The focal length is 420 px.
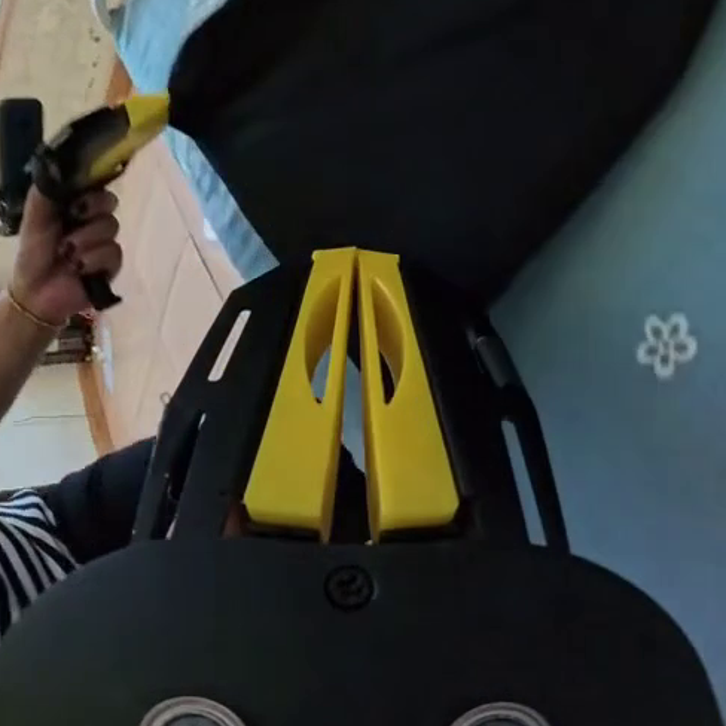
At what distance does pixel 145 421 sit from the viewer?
2.504 meters

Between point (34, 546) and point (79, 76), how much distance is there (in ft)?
10.380

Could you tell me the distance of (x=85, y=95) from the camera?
2152 millimetres

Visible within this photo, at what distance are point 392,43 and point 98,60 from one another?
3.179 meters

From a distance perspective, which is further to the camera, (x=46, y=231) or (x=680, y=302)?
(x=46, y=231)

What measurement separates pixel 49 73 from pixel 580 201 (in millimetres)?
3375

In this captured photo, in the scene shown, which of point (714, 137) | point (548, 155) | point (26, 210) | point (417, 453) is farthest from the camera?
point (26, 210)

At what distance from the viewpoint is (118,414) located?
2.920 meters

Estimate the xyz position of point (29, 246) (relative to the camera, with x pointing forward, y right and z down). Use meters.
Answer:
(0.241, -0.250, -0.073)

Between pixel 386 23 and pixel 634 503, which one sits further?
pixel 386 23

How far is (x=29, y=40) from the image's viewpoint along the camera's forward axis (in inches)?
63.14

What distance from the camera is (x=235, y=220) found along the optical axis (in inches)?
12.19

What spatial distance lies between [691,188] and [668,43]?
59 millimetres

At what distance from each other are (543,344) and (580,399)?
0.028 meters

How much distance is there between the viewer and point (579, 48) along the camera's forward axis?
0.411 feet

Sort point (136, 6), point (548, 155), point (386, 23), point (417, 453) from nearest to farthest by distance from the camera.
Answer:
point (417, 453) → point (548, 155) → point (386, 23) → point (136, 6)

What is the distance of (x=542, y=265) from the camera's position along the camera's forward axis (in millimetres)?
164

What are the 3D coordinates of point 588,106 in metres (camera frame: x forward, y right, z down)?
(0.132, 0.094, -0.098)

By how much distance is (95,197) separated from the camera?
0.820 feet

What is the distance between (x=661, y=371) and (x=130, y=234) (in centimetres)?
295.7

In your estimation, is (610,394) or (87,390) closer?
(610,394)

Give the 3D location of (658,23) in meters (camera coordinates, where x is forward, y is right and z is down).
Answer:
(0.101, 0.122, -0.124)

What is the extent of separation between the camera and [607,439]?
15.5cm
